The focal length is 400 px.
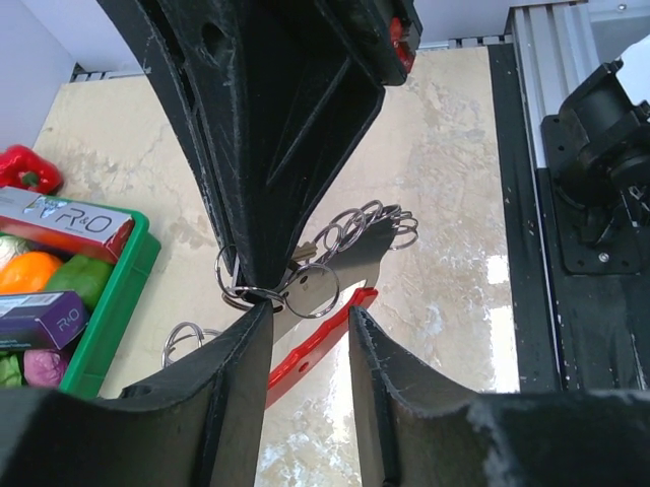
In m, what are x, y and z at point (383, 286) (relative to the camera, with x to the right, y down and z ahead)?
(0.057, 0.044, 0.438)

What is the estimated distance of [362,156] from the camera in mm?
511

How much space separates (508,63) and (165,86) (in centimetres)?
55.6

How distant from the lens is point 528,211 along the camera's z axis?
444mm

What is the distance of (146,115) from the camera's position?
0.61 m

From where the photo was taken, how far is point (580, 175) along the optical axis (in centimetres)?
38.9

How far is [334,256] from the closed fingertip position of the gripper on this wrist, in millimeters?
30

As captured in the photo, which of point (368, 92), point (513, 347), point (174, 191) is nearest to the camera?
point (368, 92)

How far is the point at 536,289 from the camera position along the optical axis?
40.9 centimetres

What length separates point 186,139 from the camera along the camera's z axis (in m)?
0.12

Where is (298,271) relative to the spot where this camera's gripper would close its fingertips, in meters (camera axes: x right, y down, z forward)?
(-0.005, -0.015, 0.010)

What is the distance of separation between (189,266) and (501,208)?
379 mm

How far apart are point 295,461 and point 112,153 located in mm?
504

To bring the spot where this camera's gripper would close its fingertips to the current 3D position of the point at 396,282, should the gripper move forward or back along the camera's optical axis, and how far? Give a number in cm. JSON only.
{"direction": "forward", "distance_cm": 29.0}

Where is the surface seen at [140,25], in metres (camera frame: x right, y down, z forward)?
(-0.048, -0.055, 0.098)

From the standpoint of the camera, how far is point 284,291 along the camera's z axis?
152 millimetres

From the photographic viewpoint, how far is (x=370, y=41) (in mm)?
115

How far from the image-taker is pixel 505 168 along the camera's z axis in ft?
1.54

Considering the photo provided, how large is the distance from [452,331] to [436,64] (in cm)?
37.2

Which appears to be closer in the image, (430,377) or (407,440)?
(407,440)

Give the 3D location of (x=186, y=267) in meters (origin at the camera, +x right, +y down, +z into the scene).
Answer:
(-0.181, 0.026, 0.493)

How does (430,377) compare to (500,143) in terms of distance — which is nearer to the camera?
(430,377)

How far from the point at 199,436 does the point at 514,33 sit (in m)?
0.66

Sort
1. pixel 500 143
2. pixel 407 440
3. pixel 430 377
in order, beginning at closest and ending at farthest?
pixel 407 440 → pixel 430 377 → pixel 500 143

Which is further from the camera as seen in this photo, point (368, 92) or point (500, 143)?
point (500, 143)

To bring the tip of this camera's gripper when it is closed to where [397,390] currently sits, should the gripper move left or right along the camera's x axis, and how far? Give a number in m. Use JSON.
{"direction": "right", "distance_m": 0.020}

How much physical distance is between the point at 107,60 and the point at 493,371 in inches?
30.86
